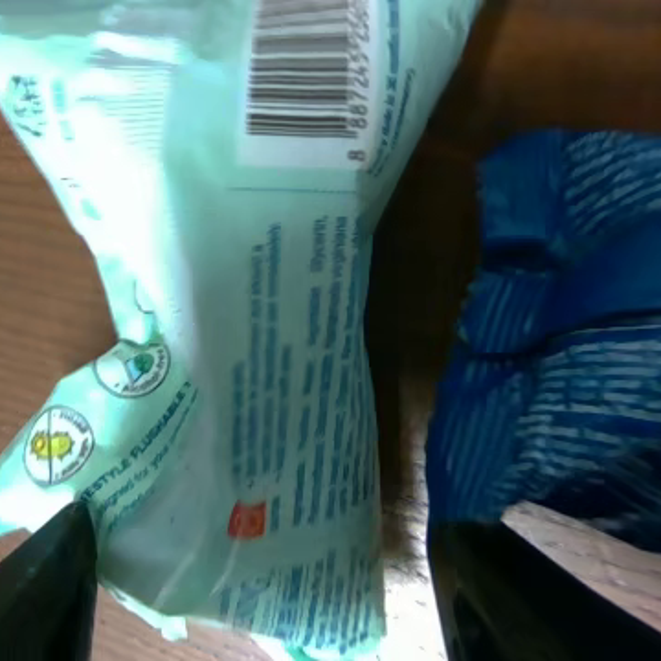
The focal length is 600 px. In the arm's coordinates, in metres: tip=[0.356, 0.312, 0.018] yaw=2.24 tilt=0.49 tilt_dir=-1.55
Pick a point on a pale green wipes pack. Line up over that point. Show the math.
Pale green wipes pack: at (217, 118)
Spot straight below the gripper: (244, 546)
Gap right in the image ≈ 0.003 m
Gap up in the image ≈ 0.062 m
Image right, in the arm's axes = (cos(yaw), sin(yaw)) = (cos(2.24), sin(2.24)) = (-0.620, 0.784)
Image up, in the arm's axes = (-sin(yaw), cos(yaw)) = (-0.784, -0.620)
Move = gap right * image right + gap up * image up = 0.003 * (-0.620, 0.784) + 0.062 * (-0.784, -0.620) = (-0.050, -0.036) m
Target = tip + move = (0.356, 0.312) + (-0.050, -0.036) = (0.306, 0.276) m
Length of the move = sqrt((-0.050)^2 + (-0.036)^2) = 0.062 m
Lined up to begin with (within 0.02 m)? 0.062 >= 0.02, so no
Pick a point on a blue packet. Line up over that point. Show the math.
Blue packet: at (638, 404)
Spot straight below the gripper: (244, 546)
Gap right in the image ≈ 0.052 m
Gap up in the image ≈ 0.028 m
Image right, in the arm's axes = (cos(yaw), sin(yaw)) = (cos(2.24), sin(2.24)) = (-0.620, 0.784)
Image up, in the arm's axes = (-sin(yaw), cos(yaw)) = (-0.784, -0.620)
Move = gap right * image right + gap up * image up = 0.052 * (-0.620, 0.784) + 0.028 * (-0.784, -0.620) = (-0.054, 0.023) m
Target = tip + move = (0.356, 0.312) + (-0.054, 0.023) = (0.302, 0.335) m
Length of the move = sqrt((-0.054)^2 + 0.023^2) = 0.059 m
Lined up to begin with (within 0.02 m)? 0.059 >= 0.02, so no
